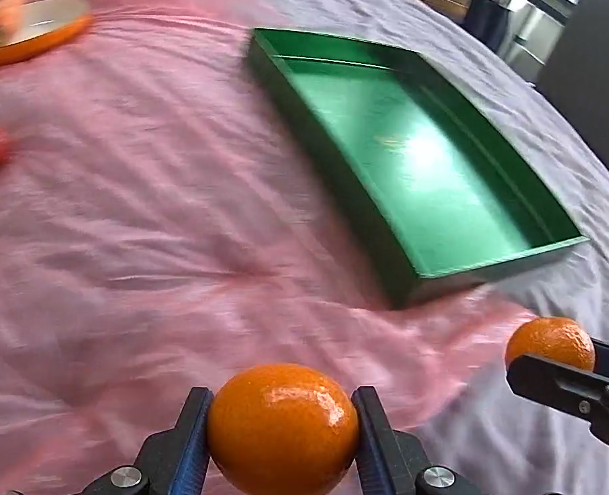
The distance from the camera to point (x=191, y=241) is 21.7 centimeters.
Seen from the camera, point (x=33, y=305) lies at a depth of 16.9 centimeters.
Looking at point (x=516, y=449) and point (x=460, y=321), the one further back is point (x=460, y=321).
For point (x=336, y=166) versus point (x=250, y=58), the deeper object is point (x=250, y=58).
Along the camera's viewing axis, point (x=456, y=64) is 55.5 centimeters out.
